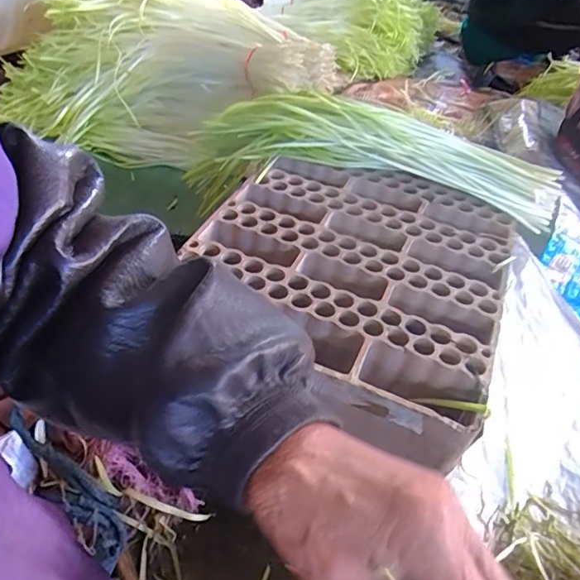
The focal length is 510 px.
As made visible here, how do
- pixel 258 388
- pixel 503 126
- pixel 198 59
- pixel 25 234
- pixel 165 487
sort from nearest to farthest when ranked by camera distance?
1. pixel 258 388
2. pixel 25 234
3. pixel 165 487
4. pixel 198 59
5. pixel 503 126

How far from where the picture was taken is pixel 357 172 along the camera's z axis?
2.205ft

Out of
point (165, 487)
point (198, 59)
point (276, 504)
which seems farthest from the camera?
point (198, 59)

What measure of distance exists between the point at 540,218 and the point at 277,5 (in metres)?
1.617

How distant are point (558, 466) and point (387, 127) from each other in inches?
19.70

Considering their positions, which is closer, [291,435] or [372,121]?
[291,435]

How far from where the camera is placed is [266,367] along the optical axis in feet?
0.745

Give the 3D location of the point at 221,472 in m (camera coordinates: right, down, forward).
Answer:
(-0.031, 0.081, 0.228)

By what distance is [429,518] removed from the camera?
187 millimetres

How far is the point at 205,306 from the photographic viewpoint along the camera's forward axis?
0.232 m

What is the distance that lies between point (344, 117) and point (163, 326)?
0.512 meters

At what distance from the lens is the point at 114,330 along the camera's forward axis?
0.240m

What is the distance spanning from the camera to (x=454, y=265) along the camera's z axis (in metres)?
0.589

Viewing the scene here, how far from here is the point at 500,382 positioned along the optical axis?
612 mm

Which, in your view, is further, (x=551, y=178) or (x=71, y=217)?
(x=551, y=178)

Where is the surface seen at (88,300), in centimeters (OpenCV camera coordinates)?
(-9.7, 0.5, 24.7)

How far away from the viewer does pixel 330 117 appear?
0.667 m

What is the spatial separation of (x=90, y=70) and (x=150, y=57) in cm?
12.2

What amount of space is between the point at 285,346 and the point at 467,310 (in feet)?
1.142

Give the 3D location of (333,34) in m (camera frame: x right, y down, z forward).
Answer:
(0.150, -0.873, 1.757)

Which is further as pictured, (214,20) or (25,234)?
(214,20)

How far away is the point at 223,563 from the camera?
0.551m

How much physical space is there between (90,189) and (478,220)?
1.616ft
